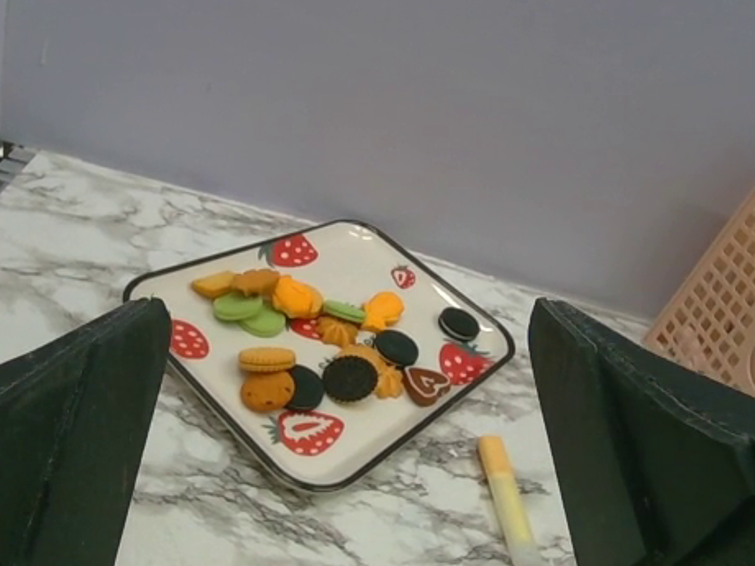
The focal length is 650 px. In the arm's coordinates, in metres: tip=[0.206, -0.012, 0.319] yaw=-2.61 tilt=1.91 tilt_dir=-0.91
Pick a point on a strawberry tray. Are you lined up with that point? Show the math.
Strawberry tray: at (322, 448)
Spot straight below the gripper: below the image
Error right in the image ≈ 0.073 m
Error up in the image ≈ 0.241 m
Image right, in the arm's axes = (cos(yaw), sin(yaw)) = (cos(-2.61), sin(-2.61)) = (-0.862, -0.507)
Image up, in the arm's axes = (-sin(yaw), cos(yaw)) = (0.507, -0.862)
Move = error right × image right + error up × image up = 0.073 × (-0.862, -0.507) + 0.241 × (0.507, -0.862) = (0.059, -0.245) m
Goal = tip + move = (0.206, -0.012) + (0.059, -0.245) = (0.265, -0.257) m
Distance to move = √(0.059² + (-0.245)²) = 0.252 m
Lined up (within 0.02 m)? 0.252 ≥ 0.02, so no
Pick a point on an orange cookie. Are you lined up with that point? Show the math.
Orange cookie: at (266, 391)
Spot straight below the gripper: below the image
Error right in the image ≈ 0.019 m
Error up in the image ≈ 0.269 m
Image right, in the arm's axes = (cos(yaw), sin(yaw)) = (cos(-2.61), sin(-2.61)) = (-0.862, -0.507)
Image up, in the arm's axes = (-sin(yaw), cos(yaw)) = (0.507, -0.862)
Move = error right × image right + error up × image up = 0.019 × (-0.862, -0.507) + 0.269 × (0.507, -0.862) = (0.120, -0.242) m
Goal = tip + move = (0.206, -0.012) + (0.120, -0.242) = (0.326, -0.254) m
Distance to move = √(0.120² + (-0.242)²) = 0.270 m
Lined up (within 0.02 m)? 0.270 ≥ 0.02, so no
